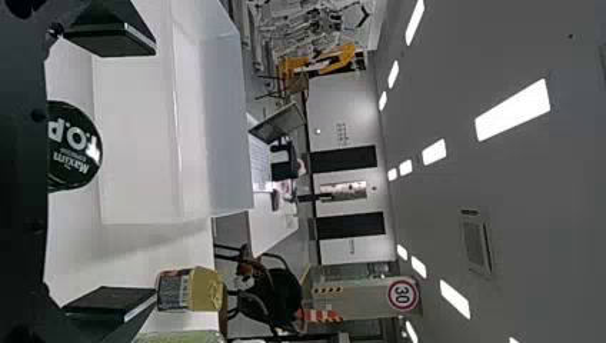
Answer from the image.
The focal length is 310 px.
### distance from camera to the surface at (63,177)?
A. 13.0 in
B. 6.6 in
B. 6.6 in

